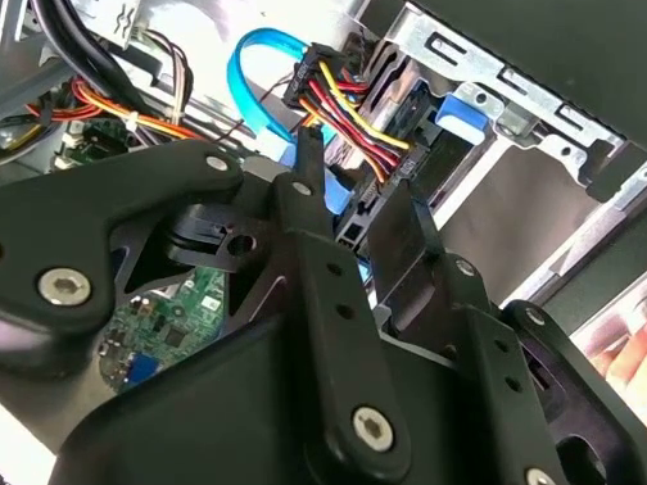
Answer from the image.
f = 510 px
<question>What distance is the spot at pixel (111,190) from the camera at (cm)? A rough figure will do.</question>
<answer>9 cm</answer>
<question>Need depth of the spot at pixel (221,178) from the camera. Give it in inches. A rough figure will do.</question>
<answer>4 in</answer>
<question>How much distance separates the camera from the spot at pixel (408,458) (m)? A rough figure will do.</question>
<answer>0.06 m</answer>
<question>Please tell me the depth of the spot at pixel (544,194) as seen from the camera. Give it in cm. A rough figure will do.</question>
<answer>24 cm</answer>
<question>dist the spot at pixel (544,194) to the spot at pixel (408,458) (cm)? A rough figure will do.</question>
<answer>20 cm</answer>
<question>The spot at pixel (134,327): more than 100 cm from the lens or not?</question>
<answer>no</answer>
